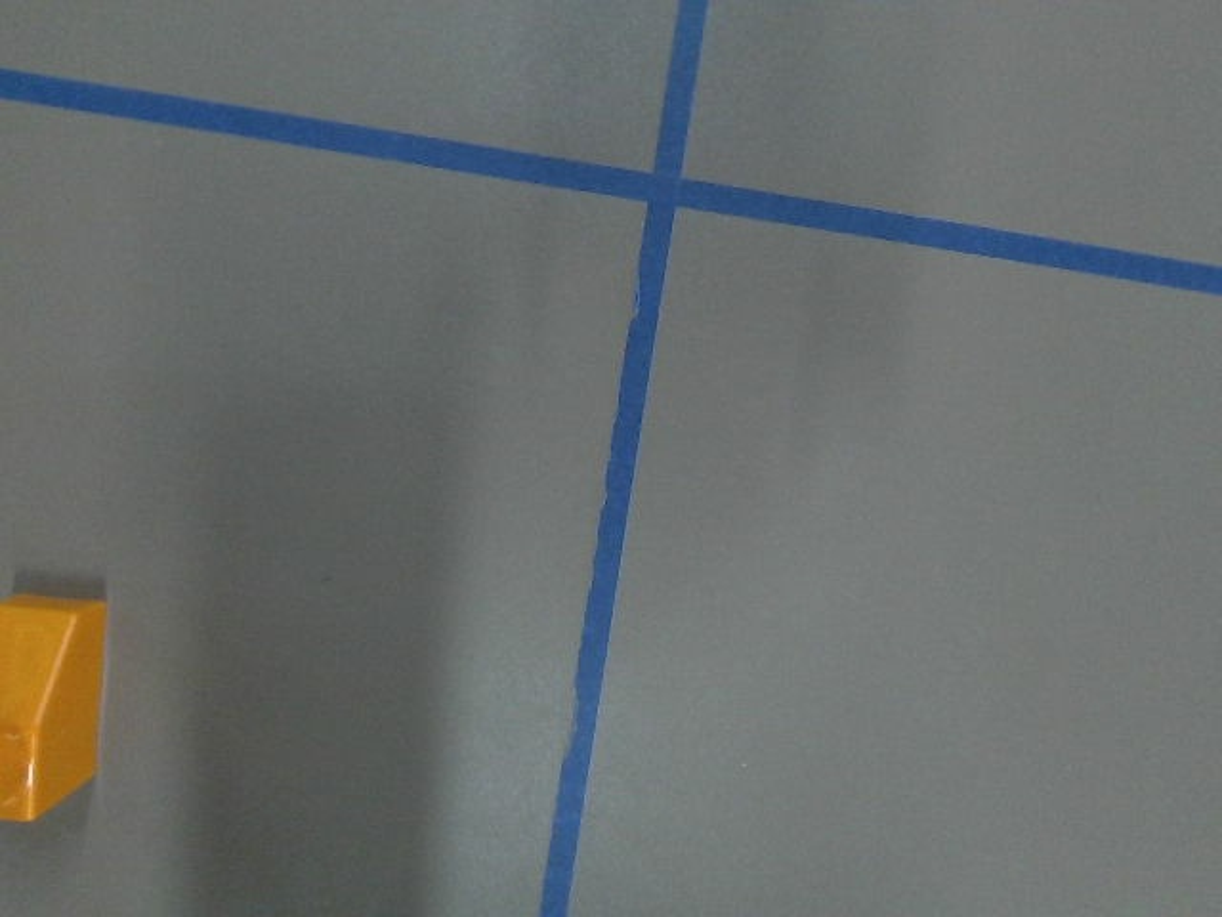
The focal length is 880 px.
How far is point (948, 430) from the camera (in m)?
0.32
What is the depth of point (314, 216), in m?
0.31
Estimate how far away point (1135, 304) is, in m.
0.32
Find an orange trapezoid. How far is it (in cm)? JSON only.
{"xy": [42, 705], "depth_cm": 28.1}
